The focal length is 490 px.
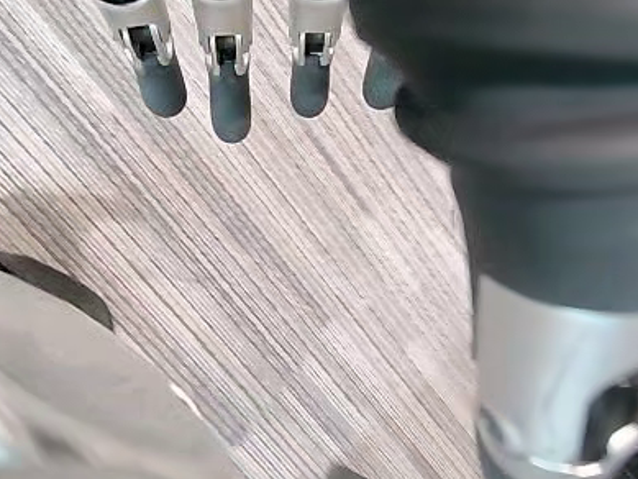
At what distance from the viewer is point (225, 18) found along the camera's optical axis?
4.98 inches

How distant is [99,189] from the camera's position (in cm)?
42.4

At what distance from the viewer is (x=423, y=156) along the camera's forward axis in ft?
1.97

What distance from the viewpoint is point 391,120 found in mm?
576

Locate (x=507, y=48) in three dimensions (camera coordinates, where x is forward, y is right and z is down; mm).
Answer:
(48, 18, -18)

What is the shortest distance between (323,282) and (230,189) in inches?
5.66

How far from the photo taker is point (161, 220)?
454 millimetres

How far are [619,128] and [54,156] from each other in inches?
17.56

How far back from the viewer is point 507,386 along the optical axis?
0.229 ft

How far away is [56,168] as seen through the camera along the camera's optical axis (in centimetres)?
40.7

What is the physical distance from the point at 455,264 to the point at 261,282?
25.2 cm

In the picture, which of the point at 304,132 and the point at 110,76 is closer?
the point at 110,76

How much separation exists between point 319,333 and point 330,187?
6.15 inches

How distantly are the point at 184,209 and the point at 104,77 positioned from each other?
142 mm

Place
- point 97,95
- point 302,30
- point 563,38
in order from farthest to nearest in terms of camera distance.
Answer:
1. point 97,95
2. point 302,30
3. point 563,38

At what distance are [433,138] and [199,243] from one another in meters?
0.43

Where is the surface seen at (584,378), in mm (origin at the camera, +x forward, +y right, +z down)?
(64, 31, 16)

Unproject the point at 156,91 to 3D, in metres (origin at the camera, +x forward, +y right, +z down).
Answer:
(0.153, -0.053, -0.049)

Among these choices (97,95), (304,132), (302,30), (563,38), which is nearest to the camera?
(563,38)

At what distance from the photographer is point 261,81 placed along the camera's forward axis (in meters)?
0.50

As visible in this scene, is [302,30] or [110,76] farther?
[110,76]

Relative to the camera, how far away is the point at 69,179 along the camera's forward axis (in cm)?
41.3
